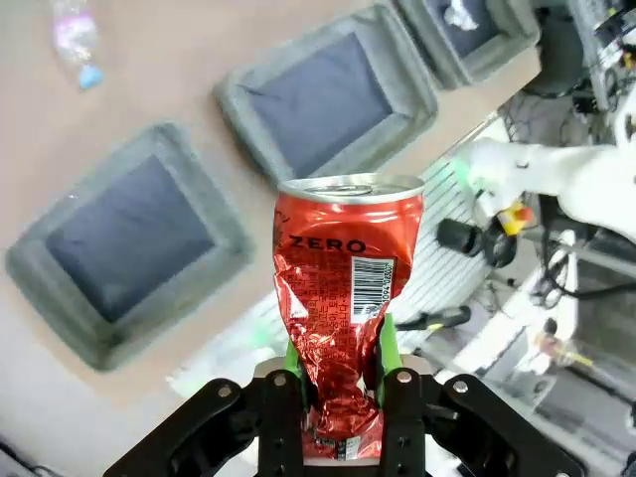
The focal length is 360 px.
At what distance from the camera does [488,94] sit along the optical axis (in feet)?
2.193

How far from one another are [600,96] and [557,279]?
0.984m

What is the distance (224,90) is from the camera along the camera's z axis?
40.8cm

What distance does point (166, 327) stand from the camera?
0.430 meters

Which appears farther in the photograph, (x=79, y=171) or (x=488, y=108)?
(x=488, y=108)

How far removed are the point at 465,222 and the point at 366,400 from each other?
35.11 inches

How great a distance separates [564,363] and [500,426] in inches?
50.93

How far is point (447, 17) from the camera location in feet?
1.840

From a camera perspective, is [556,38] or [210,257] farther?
[556,38]

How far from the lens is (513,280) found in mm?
1018

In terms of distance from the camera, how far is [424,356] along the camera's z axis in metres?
0.934

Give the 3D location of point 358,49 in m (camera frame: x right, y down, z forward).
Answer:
(0.057, -0.310, 0.515)

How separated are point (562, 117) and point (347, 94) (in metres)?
2.621

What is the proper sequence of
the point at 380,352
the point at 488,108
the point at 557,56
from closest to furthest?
the point at 380,352 < the point at 488,108 < the point at 557,56

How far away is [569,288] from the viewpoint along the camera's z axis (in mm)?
1153

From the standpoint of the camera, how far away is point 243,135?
1.453ft

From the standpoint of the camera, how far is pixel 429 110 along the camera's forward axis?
1.777ft

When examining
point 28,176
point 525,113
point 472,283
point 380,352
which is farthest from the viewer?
point 525,113

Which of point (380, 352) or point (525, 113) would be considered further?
point (525, 113)

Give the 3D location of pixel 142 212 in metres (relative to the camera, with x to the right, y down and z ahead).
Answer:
(-0.243, -0.044, 0.447)

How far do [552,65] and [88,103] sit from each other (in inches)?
61.10

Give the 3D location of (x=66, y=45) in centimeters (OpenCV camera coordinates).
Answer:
(-30.8, -24.0, 30.5)

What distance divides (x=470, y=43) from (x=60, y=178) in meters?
0.757
